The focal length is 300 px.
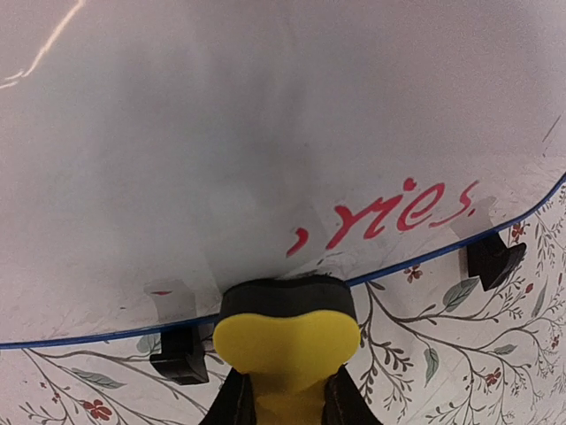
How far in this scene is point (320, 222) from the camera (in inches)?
2.76

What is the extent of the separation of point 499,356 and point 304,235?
190 mm

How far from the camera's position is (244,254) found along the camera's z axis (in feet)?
0.240

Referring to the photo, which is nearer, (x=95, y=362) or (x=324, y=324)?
(x=324, y=324)

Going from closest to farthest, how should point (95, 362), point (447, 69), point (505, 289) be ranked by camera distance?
point (447, 69), point (95, 362), point (505, 289)

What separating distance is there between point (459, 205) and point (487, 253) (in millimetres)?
61

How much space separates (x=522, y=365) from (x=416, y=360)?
121 millimetres

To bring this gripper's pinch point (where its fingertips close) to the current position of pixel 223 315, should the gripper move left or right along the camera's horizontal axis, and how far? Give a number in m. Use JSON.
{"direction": "left", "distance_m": 0.017}

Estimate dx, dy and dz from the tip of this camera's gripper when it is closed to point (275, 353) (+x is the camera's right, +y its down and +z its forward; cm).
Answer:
(-0.4, -1.5, -2.1)

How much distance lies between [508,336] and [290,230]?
0.192 m

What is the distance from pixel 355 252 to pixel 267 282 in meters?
0.028

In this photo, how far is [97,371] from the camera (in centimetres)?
11.2

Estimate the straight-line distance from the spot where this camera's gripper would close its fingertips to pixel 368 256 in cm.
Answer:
4.6

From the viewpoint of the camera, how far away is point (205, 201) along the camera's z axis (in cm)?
5.5

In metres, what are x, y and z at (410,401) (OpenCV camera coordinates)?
(0.074, 0.112, 0.142)

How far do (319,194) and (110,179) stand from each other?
0.133ft

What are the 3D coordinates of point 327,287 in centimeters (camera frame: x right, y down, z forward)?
(1.2, 2.0, 7.9)

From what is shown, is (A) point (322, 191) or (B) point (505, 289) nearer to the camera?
(A) point (322, 191)

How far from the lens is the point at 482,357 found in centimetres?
15.1

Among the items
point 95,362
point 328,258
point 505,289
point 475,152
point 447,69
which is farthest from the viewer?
point 505,289

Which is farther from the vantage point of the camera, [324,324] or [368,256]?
[368,256]

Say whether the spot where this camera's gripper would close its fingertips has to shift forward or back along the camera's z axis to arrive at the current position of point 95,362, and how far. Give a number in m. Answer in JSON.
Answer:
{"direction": "forward", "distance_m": 0.018}

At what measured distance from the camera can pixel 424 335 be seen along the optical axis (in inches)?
5.53

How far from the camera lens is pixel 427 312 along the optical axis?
140mm

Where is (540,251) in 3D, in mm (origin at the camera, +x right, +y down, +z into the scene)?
(180, 29, 158)

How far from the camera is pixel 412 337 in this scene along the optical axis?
13.9 centimetres

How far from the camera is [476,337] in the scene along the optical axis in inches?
5.86
